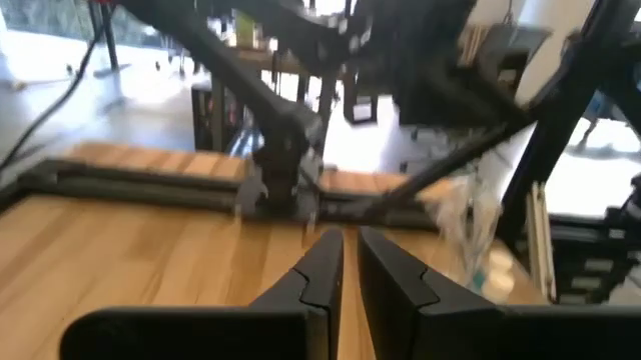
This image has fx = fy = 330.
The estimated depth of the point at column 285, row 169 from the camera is 44.9 centimetres.
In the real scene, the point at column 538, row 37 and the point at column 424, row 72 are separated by 218.8 centimetres, point to point.
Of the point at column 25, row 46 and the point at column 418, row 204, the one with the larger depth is the point at column 25, row 46.
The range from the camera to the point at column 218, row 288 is 36.9 centimetres.
